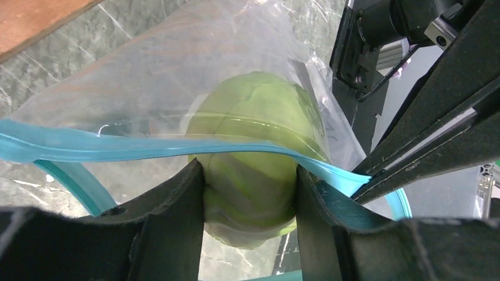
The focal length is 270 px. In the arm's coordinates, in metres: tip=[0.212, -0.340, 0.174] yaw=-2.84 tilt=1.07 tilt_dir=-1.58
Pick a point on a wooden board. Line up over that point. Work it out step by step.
Wooden board: pixel (41, 3)
Spot straight below the gripper: (254, 163)
Gap right in the picture ≈ -0.128 m
Gap up in the picture ≈ 0.129 m
Picture right, in the arm's axes = (cos(yaw), sin(yaw)) = (cos(-2.84), sin(-2.84)) = (-0.955, -0.297)
Picture up, in the arm's axes = (-sin(yaw), cos(yaw)) = (0.297, -0.955)
Move = gap right × picture right + gap up × picture up = -0.128 × (-0.955, -0.297) + 0.129 × (0.297, -0.955) = (0.161, -0.085) m
New position = tip + move = (0.212, -0.340) + (0.161, -0.085) = (0.373, -0.425) m
Distance to move = √(0.161² + (-0.085)²) = 0.182 m
Lined up already (within 0.02 m)? 0.182 ≥ 0.02, so no
